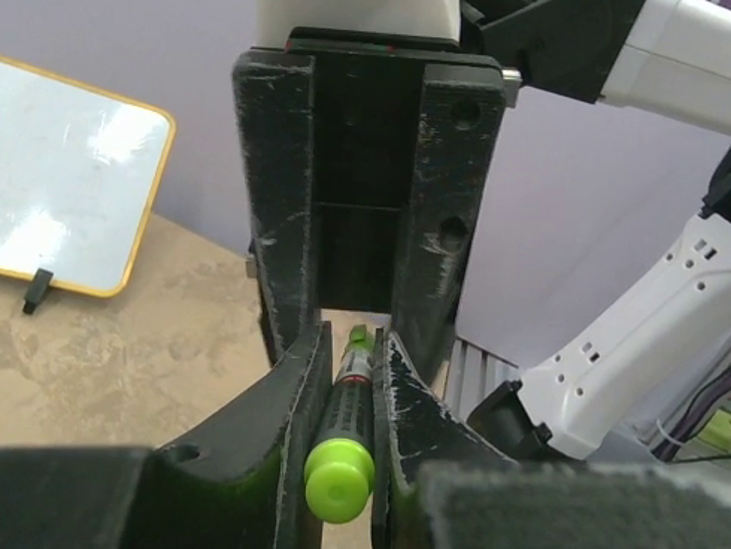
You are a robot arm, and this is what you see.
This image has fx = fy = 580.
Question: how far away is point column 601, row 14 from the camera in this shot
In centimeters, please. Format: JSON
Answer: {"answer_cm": 22.2}

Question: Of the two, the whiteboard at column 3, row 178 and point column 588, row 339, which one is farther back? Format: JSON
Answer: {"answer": "whiteboard at column 3, row 178"}

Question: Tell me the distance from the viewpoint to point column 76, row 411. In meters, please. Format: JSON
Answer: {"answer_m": 0.472}

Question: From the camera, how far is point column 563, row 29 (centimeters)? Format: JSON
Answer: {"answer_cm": 22.2}

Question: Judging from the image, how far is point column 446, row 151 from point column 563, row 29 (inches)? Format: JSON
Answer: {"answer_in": 4.2}

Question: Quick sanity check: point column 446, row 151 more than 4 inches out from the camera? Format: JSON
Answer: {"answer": true}

